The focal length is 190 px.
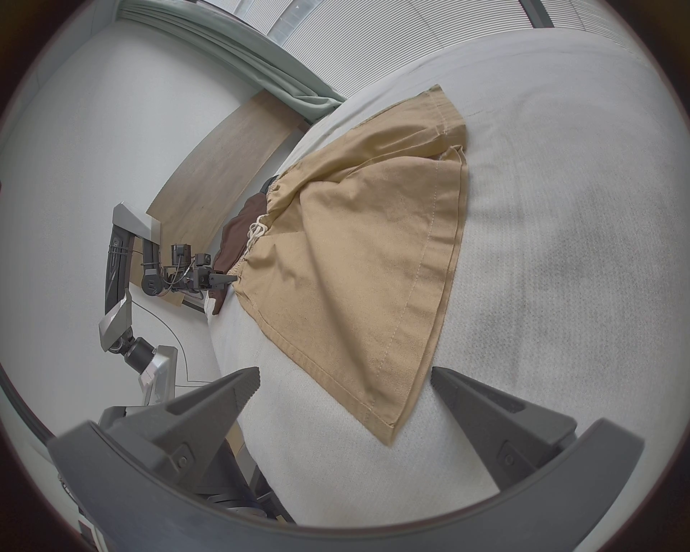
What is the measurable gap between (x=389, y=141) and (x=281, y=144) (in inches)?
48.36

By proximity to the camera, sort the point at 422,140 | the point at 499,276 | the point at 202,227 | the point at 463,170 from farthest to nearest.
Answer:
the point at 202,227 → the point at 422,140 → the point at 463,170 → the point at 499,276

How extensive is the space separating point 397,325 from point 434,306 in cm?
2.6

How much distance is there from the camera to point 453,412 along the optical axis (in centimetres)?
6.4

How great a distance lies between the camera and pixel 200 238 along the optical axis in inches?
31.72

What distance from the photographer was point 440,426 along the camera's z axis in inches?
2.89

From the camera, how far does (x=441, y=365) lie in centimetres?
9.0

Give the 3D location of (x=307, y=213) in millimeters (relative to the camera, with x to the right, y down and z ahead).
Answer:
(-46, -82, 230)

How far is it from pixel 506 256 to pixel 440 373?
7.7cm

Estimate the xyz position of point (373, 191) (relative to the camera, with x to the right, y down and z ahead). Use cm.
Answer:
(3.0, -8.5, 17.2)

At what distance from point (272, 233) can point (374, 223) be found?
286mm

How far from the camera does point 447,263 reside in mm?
113

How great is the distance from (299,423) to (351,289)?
124mm

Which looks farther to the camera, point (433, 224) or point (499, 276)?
point (433, 224)

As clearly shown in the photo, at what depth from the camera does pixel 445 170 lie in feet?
0.409

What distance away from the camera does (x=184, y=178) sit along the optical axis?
0.724m

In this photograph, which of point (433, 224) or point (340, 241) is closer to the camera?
point (433, 224)

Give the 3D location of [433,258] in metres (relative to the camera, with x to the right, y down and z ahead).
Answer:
(0.062, -0.013, 0.121)

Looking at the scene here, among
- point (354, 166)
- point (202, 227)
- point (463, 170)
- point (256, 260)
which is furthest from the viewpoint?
point (202, 227)

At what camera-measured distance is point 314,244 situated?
0.634ft

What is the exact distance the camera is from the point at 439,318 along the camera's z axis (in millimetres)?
102

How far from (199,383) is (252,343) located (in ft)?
3.674

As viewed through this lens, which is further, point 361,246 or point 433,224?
point 361,246
